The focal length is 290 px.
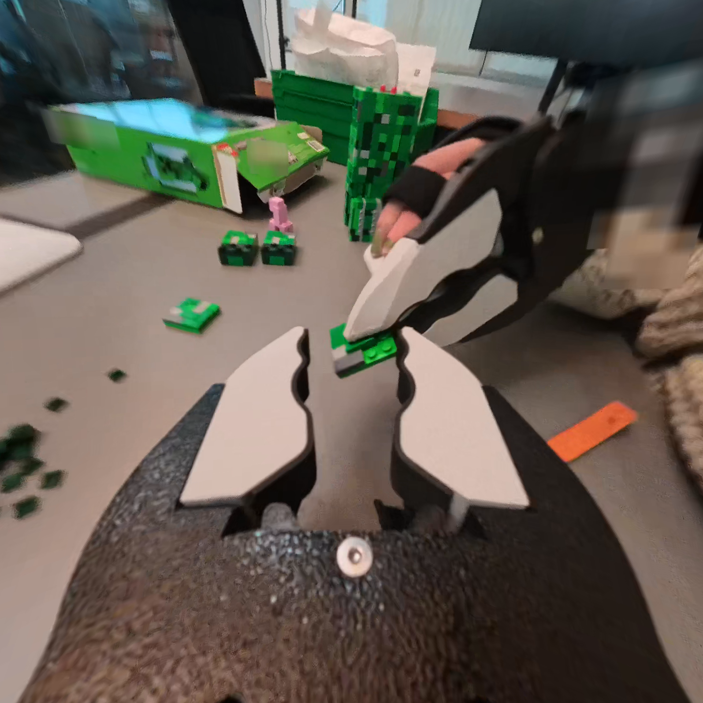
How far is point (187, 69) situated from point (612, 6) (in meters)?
3.457

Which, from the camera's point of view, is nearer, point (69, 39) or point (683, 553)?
point (683, 553)

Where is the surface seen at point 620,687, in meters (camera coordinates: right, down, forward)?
(0.034, 0.043, 0.038)

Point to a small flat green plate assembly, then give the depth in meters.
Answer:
[374, 352], 0.144 meters

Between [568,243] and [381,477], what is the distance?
0.161 metres

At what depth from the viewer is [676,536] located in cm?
16.0

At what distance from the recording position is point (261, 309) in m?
0.270

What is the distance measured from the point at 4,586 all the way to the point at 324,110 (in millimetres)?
720

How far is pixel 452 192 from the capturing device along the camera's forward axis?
0.403ft

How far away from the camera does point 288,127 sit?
1.569 feet

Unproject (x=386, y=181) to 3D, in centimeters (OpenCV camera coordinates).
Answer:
(4.2, -20.1, 34.7)

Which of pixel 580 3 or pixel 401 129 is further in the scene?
pixel 580 3

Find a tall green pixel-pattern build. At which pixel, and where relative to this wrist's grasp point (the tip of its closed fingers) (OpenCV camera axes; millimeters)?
(380, 152), offset (31, -210, 180)

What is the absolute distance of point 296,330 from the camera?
123 mm

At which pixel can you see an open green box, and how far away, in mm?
(171, 152), 379 mm

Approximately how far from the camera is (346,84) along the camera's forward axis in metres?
0.516

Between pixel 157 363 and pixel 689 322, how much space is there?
1.297ft

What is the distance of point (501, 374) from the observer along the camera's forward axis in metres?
0.236

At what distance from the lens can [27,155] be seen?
2.141 meters

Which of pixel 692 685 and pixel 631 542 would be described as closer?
pixel 692 685
